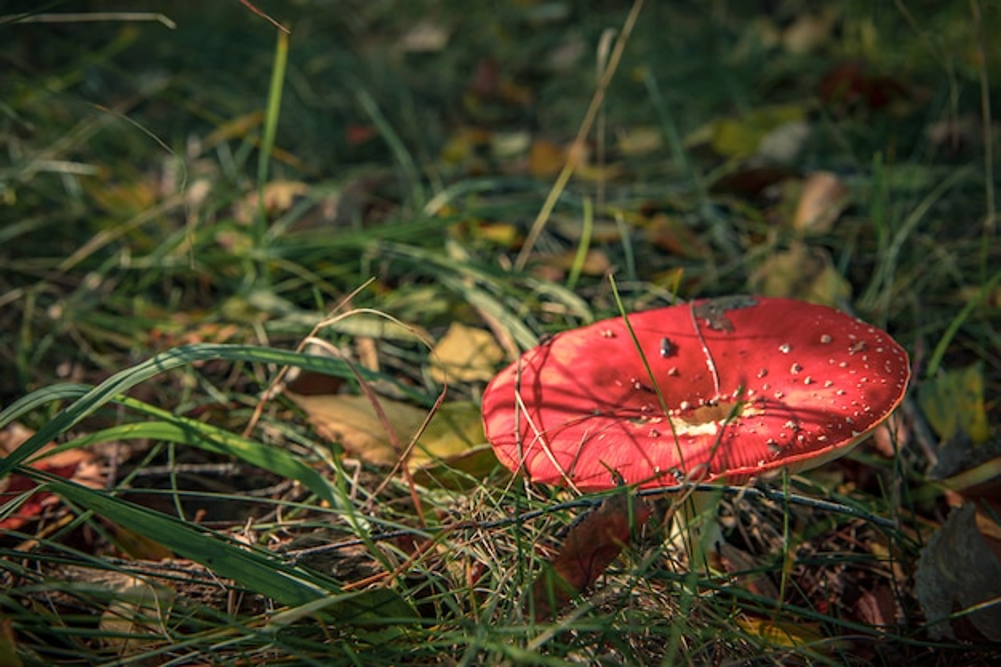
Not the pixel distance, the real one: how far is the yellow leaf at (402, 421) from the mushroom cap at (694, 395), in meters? 0.118 m.
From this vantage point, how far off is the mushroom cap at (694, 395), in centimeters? 43.2 cm.
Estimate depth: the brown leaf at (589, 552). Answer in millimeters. 377 mm.
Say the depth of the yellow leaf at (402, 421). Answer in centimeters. 48.2 cm.
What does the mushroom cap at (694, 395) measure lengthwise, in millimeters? 143 mm.
